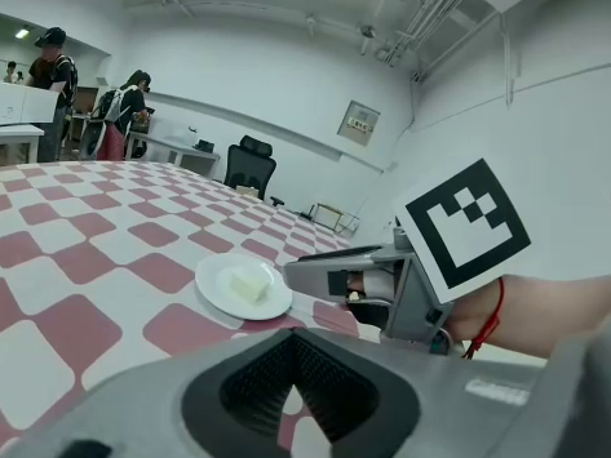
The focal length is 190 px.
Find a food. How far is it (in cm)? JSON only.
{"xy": [248, 287], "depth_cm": 27.3}
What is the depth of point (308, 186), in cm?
285.8
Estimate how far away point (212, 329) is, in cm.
20.4
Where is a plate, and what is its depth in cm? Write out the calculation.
Pixel: (211, 284)
Edges: (199, 264), (289, 309)
Apparent span = √((289 - 199)² + (309 - 264)²) = 101 px
Actual span ≈ 15.4 cm
Depth = focal length · actual span / apparent span = 190 · 15.4 / 101 = 29.0 cm
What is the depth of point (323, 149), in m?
2.680
